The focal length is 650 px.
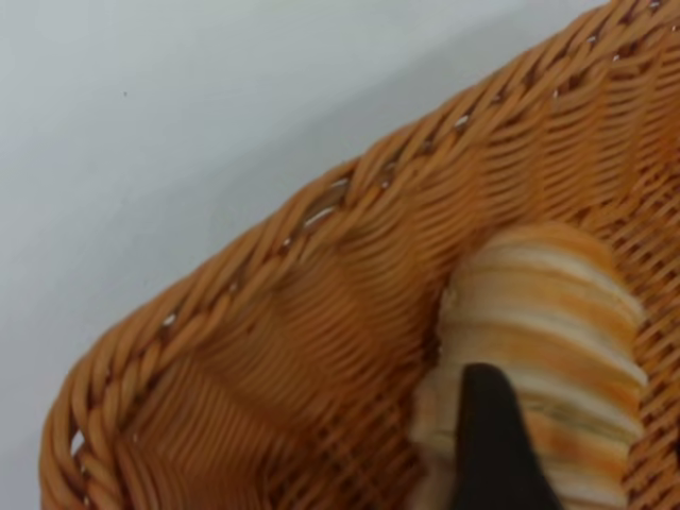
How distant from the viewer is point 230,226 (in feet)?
0.72

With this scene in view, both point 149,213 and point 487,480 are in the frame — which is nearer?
point 487,480

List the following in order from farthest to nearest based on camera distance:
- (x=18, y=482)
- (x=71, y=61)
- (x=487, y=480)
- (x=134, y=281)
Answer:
(x=71, y=61), (x=134, y=281), (x=18, y=482), (x=487, y=480)

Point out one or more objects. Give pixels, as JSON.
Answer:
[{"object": "bread", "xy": [551, 308]}]

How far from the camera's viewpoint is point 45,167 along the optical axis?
221 mm

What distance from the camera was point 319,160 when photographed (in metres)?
0.24

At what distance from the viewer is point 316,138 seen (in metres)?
0.24

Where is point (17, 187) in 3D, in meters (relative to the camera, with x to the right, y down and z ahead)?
(-0.108, -0.025, 0.215)

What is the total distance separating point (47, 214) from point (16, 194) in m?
0.01

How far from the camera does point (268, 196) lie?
0.23m

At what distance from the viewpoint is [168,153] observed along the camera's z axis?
230mm

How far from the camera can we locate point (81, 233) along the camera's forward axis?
0.690 ft

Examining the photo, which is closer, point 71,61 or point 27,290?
point 27,290

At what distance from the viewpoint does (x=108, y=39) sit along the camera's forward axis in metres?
0.25

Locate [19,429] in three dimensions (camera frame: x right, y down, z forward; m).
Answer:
(-0.089, 0.046, 0.179)

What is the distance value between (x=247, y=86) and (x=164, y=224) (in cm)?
6.7

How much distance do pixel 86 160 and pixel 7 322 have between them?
6.3 centimetres

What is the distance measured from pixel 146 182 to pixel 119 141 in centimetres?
2.0
